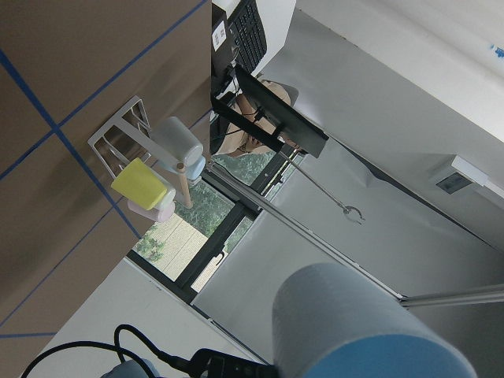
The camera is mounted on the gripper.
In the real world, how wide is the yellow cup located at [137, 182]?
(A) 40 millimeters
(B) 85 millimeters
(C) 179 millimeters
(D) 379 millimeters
B

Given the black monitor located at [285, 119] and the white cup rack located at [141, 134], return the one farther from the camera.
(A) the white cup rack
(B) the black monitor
B

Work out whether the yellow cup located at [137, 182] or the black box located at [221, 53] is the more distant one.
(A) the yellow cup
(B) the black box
B

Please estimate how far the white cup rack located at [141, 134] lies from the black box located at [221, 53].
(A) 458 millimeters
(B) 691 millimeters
A

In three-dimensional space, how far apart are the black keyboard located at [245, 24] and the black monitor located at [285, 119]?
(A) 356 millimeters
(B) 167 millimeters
A

